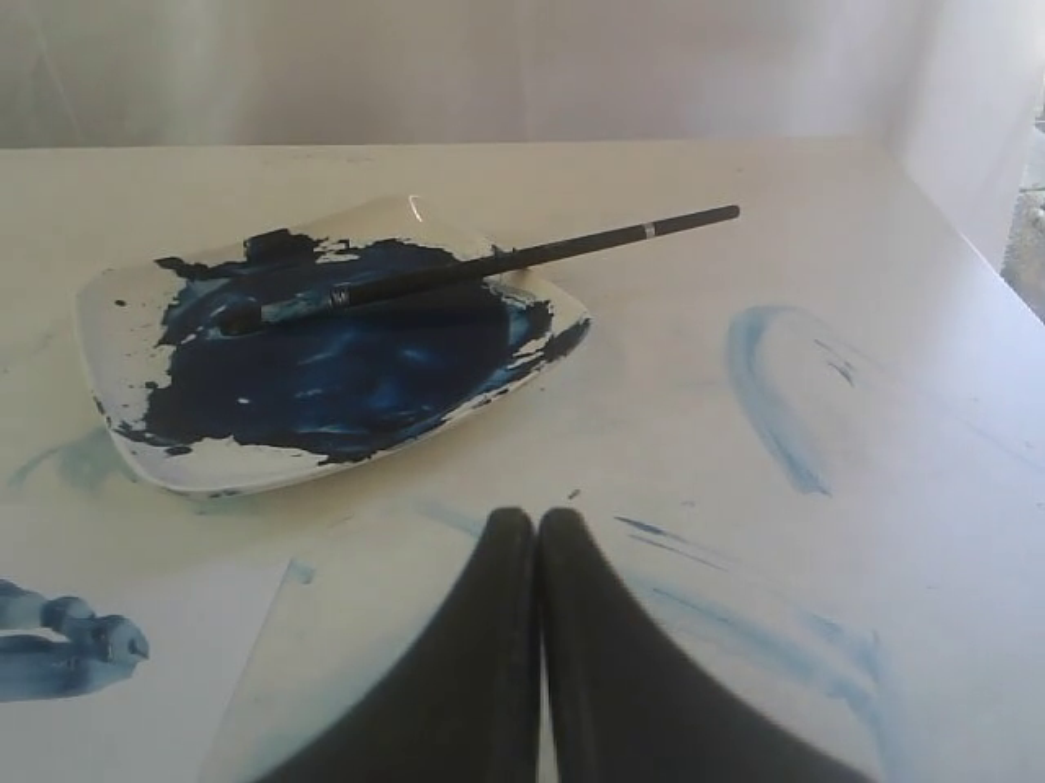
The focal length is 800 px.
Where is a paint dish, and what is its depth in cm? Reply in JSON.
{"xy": [208, 411], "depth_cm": 40.1}
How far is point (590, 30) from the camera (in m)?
0.731
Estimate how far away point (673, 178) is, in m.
0.631
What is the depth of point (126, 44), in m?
0.770
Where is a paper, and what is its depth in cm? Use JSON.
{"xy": [118, 694], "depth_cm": 28.1}
